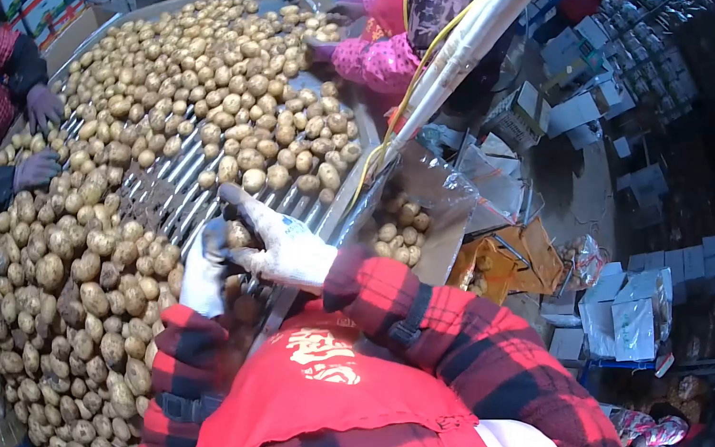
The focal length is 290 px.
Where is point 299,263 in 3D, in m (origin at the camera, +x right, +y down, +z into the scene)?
(-0.063, 0.043, 0.312)

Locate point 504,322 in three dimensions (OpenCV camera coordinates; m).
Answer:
(0.164, 0.109, 0.283)

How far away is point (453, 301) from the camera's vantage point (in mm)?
308

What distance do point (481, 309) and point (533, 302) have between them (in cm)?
205.3

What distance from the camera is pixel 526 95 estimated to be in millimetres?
1803

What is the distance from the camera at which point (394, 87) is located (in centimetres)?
53.8

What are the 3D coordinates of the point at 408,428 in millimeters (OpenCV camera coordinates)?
(32, 129, 150)

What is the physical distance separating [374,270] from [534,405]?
21.1cm

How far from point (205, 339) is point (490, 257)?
0.969m

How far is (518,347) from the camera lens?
0.221 metres

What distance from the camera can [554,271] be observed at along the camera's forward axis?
135.6cm

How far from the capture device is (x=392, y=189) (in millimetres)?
877

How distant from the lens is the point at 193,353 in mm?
276

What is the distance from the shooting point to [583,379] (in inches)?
62.26

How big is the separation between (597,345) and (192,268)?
2.490 meters

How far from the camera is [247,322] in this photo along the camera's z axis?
19.46 inches

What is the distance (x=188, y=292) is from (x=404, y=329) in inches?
10.25
